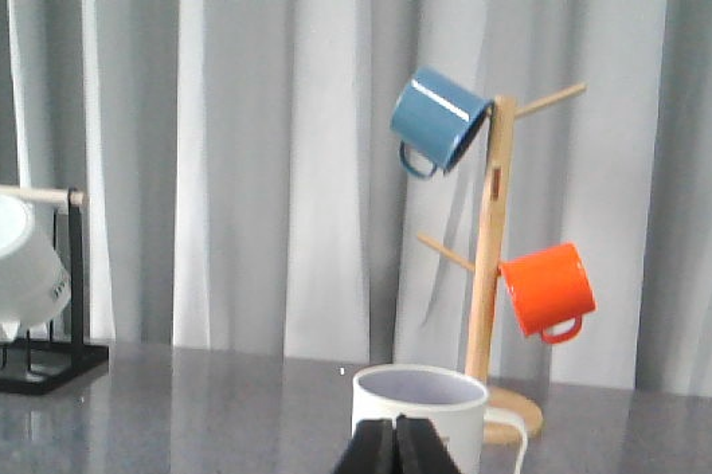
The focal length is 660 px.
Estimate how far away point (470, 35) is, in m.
0.69
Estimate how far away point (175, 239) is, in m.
0.79
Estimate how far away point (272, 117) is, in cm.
76.6
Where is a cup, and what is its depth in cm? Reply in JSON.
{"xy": [18, 282], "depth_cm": 57.6}
